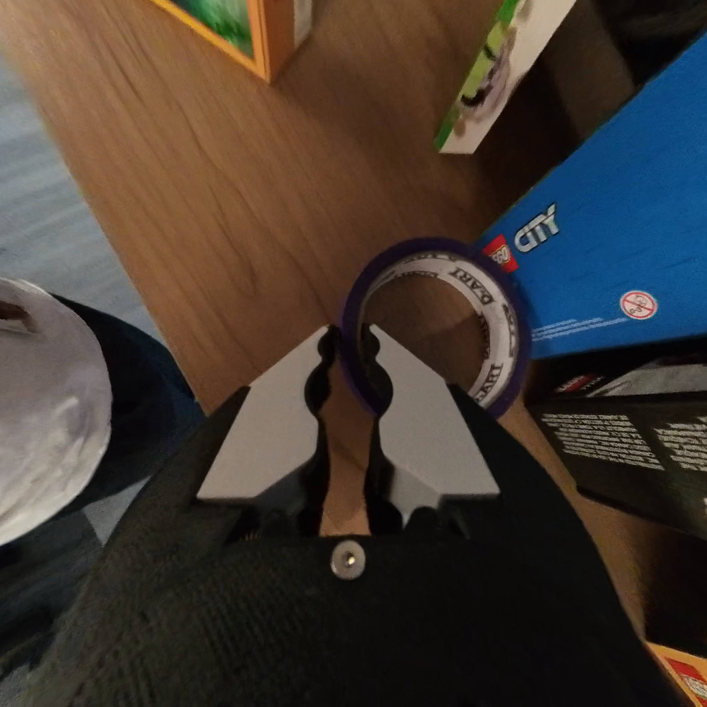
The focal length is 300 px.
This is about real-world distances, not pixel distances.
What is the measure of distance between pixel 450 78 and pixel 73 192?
173.3cm

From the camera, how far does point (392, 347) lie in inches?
4.50

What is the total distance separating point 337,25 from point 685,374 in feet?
0.81

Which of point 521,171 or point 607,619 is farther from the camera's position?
point 521,171

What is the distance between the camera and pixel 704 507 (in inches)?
4.01

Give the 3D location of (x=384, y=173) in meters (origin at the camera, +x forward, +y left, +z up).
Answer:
(0.172, -0.018, 0.104)

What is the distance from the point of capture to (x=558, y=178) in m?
0.11

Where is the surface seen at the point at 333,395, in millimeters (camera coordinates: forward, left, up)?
(154, 10, -22)

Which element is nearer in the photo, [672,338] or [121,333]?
[672,338]

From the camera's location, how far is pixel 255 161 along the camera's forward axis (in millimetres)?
161

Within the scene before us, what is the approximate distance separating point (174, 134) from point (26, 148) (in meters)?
1.85

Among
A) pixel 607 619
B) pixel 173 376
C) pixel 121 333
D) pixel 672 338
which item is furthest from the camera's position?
pixel 173 376

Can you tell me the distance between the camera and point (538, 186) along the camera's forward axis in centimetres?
12.2

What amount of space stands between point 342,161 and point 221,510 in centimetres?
17.9

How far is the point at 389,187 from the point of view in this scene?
0.562 feet

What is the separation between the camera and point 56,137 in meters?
0.15

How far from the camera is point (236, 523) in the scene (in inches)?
2.33
